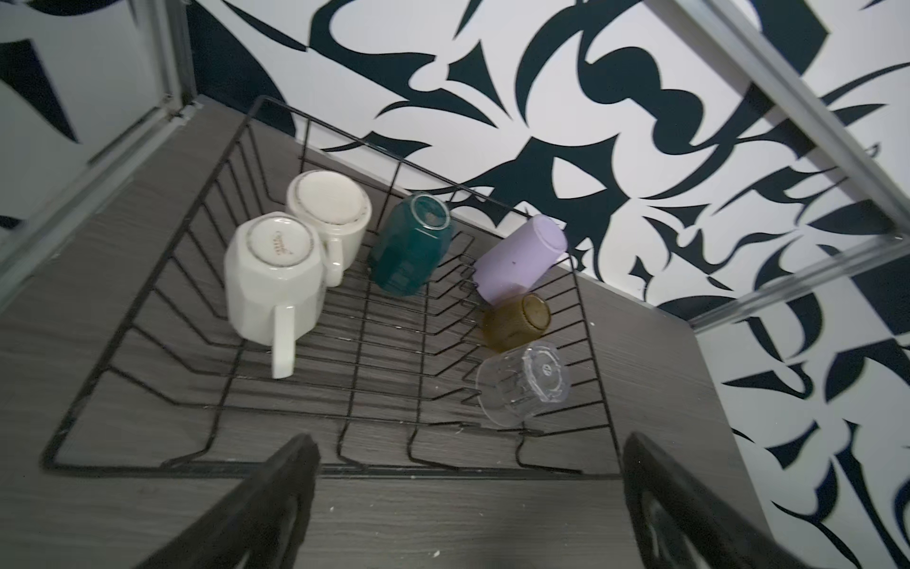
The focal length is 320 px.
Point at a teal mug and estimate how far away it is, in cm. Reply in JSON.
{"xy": [410, 245], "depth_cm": 34.4}
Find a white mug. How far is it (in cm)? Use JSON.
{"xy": [273, 280], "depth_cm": 23.4}
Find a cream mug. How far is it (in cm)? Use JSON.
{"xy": [328, 212], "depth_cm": 31.4}
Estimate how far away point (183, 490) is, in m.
0.250
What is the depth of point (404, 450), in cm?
34.6
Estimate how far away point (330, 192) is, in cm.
32.7
